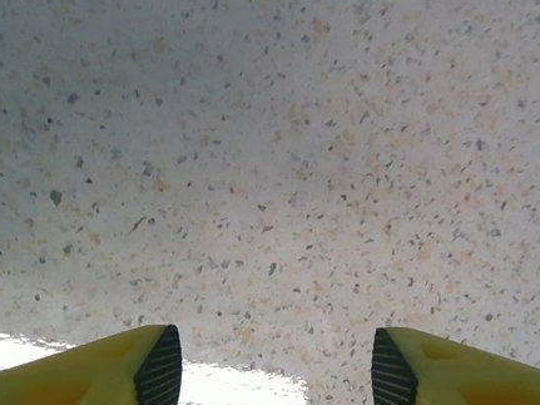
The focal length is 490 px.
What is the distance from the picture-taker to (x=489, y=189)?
0.652 ft

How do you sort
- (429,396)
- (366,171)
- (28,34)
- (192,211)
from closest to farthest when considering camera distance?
1. (429,396)
2. (28,34)
3. (192,211)
4. (366,171)

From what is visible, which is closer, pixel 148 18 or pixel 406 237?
pixel 148 18

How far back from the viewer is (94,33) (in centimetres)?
13.7

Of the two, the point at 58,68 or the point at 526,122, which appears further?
the point at 526,122

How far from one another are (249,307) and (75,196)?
6.8cm

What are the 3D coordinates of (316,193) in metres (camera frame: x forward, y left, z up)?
(0.171, -0.016, 0.003)

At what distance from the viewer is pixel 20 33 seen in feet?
0.427

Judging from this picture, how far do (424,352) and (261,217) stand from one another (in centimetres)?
9.3

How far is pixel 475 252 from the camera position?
0.202 metres

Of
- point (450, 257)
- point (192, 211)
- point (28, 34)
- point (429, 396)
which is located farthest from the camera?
point (450, 257)

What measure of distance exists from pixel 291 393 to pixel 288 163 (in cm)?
8.4

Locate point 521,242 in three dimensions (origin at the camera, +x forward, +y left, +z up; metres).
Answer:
(0.210, -0.108, -0.017)

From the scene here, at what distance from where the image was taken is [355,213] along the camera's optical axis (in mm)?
178

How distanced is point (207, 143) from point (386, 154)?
0.067m

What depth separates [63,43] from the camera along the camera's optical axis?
0.134 meters

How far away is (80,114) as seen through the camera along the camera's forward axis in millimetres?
139

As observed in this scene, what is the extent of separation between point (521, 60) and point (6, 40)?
0.186m

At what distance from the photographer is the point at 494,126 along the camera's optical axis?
0.637ft

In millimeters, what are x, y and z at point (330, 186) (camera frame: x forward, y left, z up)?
(172, -21, 6)

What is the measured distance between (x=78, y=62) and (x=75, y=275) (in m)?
0.063

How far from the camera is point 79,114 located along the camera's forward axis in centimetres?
13.9
